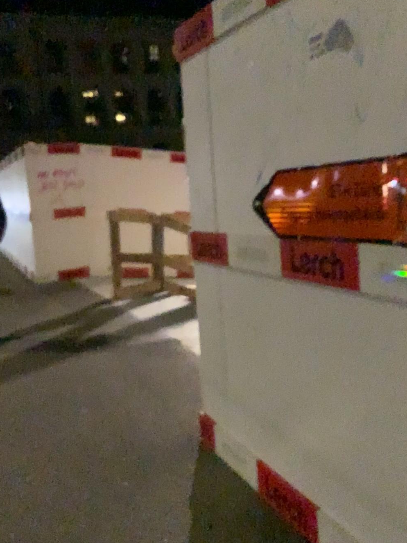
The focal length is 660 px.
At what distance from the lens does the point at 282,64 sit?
2.30m

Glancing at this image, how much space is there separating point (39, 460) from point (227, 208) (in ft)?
5.31

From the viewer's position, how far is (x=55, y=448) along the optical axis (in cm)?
354

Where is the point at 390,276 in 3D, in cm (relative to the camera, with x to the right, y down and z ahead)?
(53, 1, 187)

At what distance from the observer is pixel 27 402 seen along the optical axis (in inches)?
171

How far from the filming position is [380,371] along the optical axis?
1.98 metres

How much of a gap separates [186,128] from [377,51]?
1.61 meters

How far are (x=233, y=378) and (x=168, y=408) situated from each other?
42.8 inches

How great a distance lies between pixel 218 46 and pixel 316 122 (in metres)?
0.90

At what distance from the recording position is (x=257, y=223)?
2666mm

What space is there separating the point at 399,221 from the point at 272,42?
933mm

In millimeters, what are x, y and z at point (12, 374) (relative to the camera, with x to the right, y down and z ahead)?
(-1439, 775, 5045)

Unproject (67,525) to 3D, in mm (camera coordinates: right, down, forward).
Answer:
(-551, 1027, 2724)

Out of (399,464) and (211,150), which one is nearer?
(399,464)

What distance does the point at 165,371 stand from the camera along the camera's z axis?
15.6 feet

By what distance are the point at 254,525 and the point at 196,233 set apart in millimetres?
1422

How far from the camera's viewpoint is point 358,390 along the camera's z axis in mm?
2099

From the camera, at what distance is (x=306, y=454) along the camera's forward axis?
247 centimetres

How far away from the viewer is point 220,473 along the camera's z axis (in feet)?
10.0
